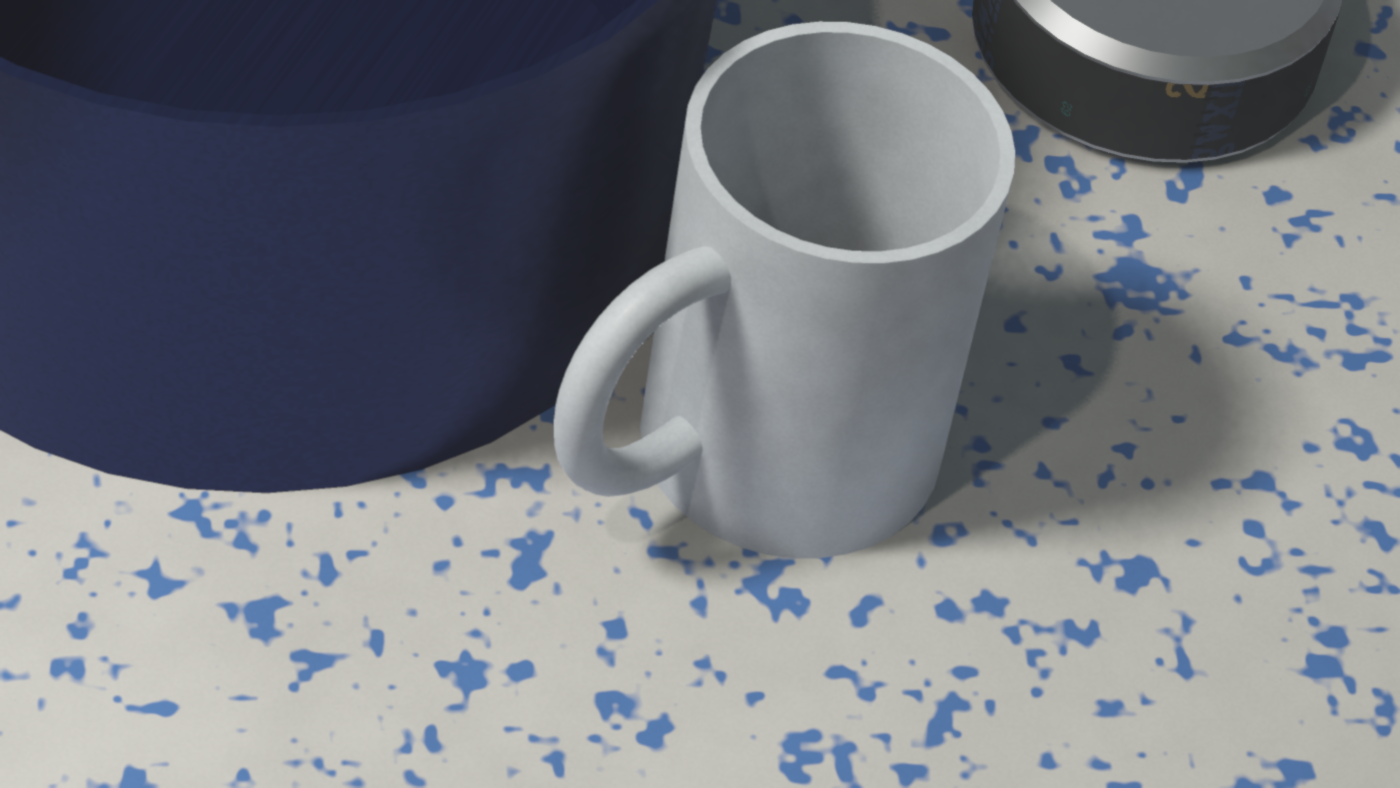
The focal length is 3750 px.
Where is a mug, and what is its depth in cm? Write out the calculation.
Location: (789, 330)
Edge pixels: (712, 533), (894, 31)
Apparent size = sqrt((894 - 712)^2 + (533 - 31)^2) = 534 px
True size: about 11.4 cm
Depth = focal length * true size / apparent size = 3750 * 11.4 / 534 = 80.1 cm
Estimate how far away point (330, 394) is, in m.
0.77
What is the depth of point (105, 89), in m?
0.86
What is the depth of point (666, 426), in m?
0.78
